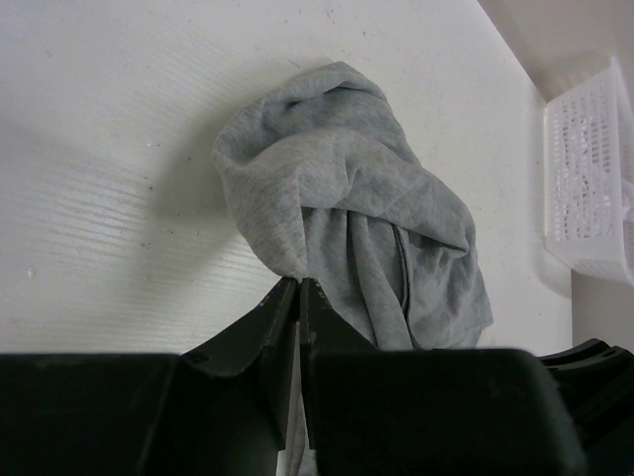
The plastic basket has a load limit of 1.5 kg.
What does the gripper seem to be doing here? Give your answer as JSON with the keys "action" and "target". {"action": "grasping or handling", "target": "fabric"}
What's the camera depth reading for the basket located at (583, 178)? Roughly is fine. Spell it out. Fifty-nine centimetres
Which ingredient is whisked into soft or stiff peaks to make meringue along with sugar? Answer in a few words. Egg whites
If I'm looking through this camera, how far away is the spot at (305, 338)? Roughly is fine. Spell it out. Nine centimetres
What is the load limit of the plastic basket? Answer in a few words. 1.5 kg
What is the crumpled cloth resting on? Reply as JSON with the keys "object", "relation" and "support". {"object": "cloth", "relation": "on", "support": "table"}
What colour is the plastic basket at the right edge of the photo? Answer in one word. White
